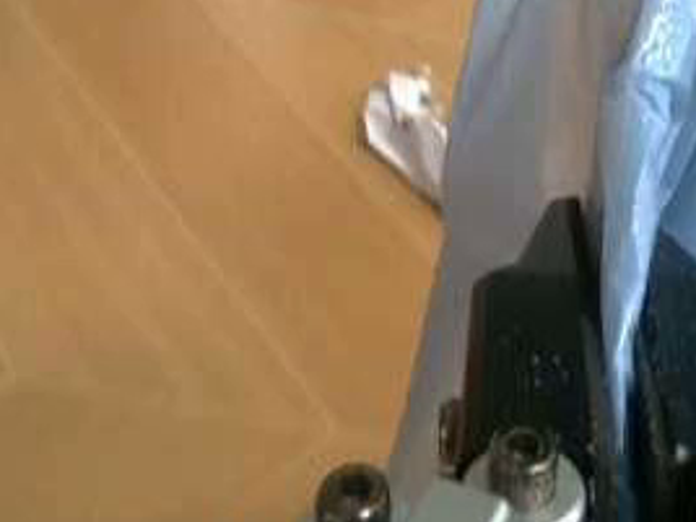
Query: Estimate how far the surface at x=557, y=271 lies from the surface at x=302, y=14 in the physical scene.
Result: roughly 75.1 cm
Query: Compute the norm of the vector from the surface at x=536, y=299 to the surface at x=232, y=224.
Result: roughly 56.7 cm
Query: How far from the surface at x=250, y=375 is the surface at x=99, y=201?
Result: roughly 16.5 cm
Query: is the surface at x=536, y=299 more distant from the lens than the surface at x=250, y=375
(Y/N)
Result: N
